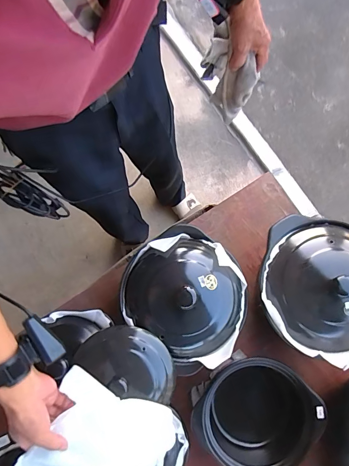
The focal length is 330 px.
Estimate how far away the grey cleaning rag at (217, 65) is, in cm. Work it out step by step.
Endpoints: (214, 23), (238, 113)
Physical size: about 20.2 cm
Size in the image = sqrt((238 - 214)^2 + (113 - 23)^2) = 93 px
Depth = focal length * physical size / size in the image = 330 * 20.2 / 93 = 71.7 cm
